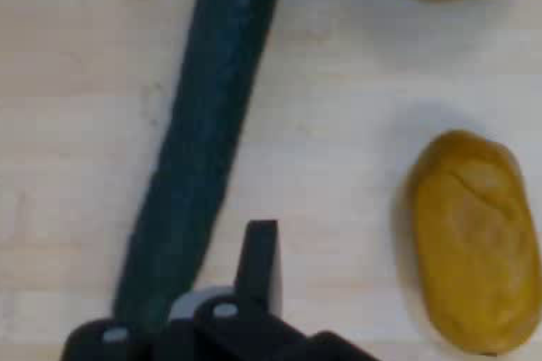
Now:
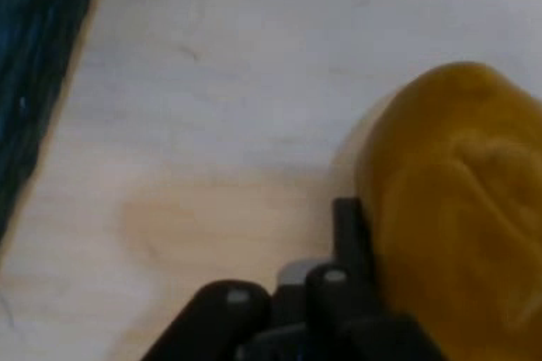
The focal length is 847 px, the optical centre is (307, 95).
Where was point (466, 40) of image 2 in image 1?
[463, 106]
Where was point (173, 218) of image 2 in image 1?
[303, 227]
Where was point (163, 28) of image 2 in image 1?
[287, 119]
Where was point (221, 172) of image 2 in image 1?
[328, 197]
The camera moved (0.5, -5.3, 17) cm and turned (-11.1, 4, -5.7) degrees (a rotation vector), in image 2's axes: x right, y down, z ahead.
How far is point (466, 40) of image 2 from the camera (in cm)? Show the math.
Match in image 1: (463, 106)
Lens distortion: small
Without the rotation = (463, 106) rotated by (11.1, -4, 5.7) degrees = (411, -46)
Disparity in y = -46 − 40 = -86 px
Pixels from centre = -46 − 95 = -141 px
Depth = (focal length × move down − pixels from centre × move ahead) ÷ disparity = (847 × (-5.3) − (-141) × 17) ÷ (-86) = (-4489.1 − (-2397)) ÷ (-86) = -2092.1 ÷ (-86) = 24.3 cm
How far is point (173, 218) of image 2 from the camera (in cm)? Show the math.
Match in image 1: (303, 227)
Lens distortion: small
Without the rotation = (303, 227) rotated by (11.1, -4, 5.7) degrees = (239, 58)
Disparity in y = 58 − 218 = -160 px
Pixels from centre = 58 − 95 = -37 px
Depth = (focal length × move down − pixels from centre × move ahead) ÷ disparity = (847 × (-5.3) − (-37) × 17) ÷ (-160) = (-4489.1 − (-629)) ÷ (-160) = -3860.1 ÷ (-160) = 24.1 cm
